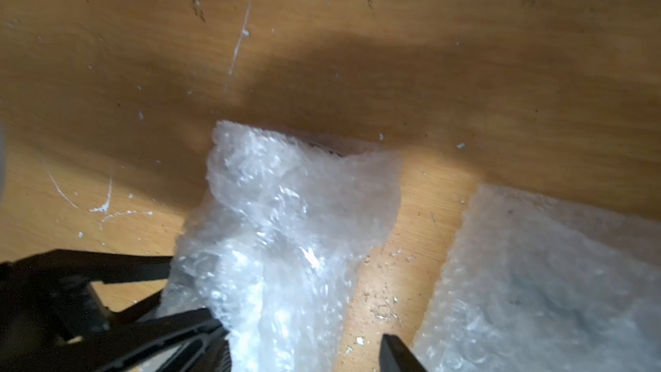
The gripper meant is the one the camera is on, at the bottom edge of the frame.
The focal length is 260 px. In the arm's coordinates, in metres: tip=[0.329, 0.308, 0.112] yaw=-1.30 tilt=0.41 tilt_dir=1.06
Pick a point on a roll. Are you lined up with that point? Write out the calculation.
Roll: at (554, 295)
Spot straight below the gripper: (317, 310)
Error right in the picture ≈ 0.082 m
Error up in the picture ≈ 0.024 m
Picture right, in the arm's axes = (cos(yaw), sin(yaw)) = (cos(-1.30), sin(-1.30)) = (0.267, -0.964)
Picture up, in the arm's axes = (-sin(yaw), cos(yaw)) = (0.964, 0.267)
Move = error right × picture right + error up × picture up = 0.082 × (0.267, -0.964) + 0.024 × (0.964, 0.267) = (0.045, -0.073) m
Goal = tip + move = (0.329, 0.308) + (0.045, -0.073) = (0.374, 0.235) m
Distance to move = √(0.045² + (-0.073)²) = 0.086 m
Lined up (within 0.02 m)? 0.086 ≥ 0.02, so no
